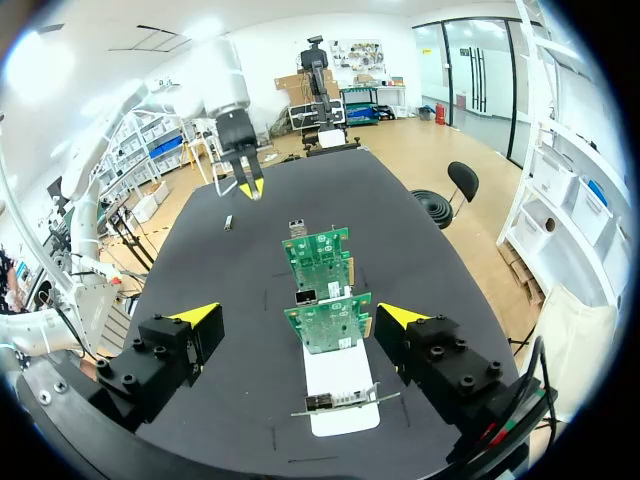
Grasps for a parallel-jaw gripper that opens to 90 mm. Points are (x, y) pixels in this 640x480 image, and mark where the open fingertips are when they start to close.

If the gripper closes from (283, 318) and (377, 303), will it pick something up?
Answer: Yes

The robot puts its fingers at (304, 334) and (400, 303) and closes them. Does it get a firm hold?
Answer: No

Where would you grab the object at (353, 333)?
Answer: [[281, 326], [377, 298]]

